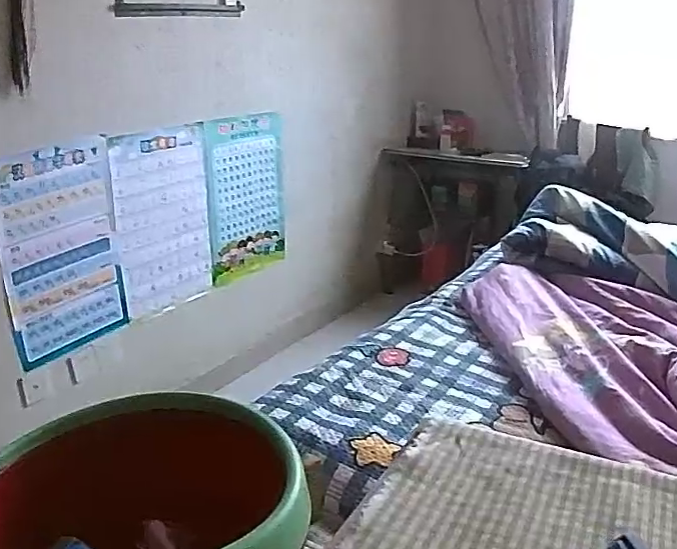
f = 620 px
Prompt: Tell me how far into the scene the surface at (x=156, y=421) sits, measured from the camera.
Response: 0.46 m

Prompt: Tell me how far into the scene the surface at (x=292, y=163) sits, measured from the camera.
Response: 2.37 m

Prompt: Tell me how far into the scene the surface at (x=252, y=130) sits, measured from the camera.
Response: 2.15 m

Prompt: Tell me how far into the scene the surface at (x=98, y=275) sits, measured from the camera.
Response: 1.69 m

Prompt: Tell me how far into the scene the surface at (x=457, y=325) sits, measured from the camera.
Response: 1.53 m

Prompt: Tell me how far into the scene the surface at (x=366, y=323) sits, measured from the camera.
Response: 2.73 m

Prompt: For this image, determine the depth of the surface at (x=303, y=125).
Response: 2.39 m

